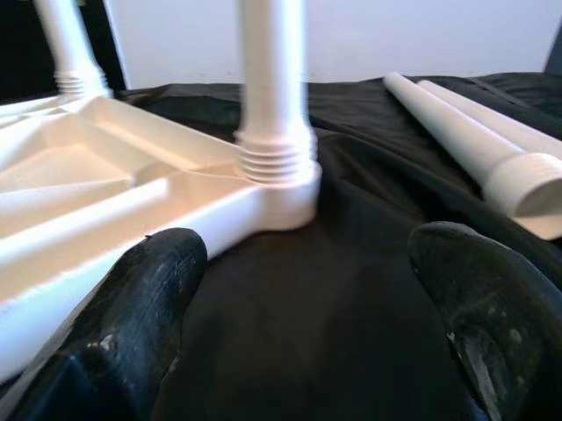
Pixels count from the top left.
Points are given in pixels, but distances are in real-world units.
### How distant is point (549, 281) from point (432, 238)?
About 0.028 m.

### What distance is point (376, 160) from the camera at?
Maybe 0.309 m.

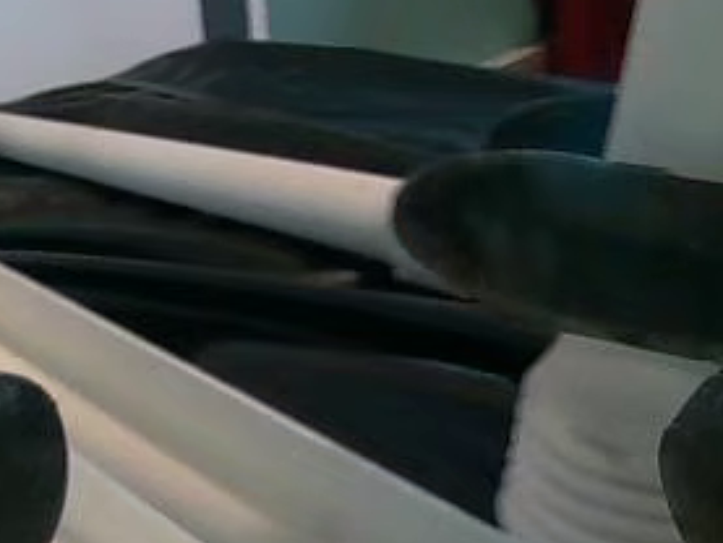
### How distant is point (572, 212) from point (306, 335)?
About 0.250 m.

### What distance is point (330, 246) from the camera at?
Maybe 0.488 m.

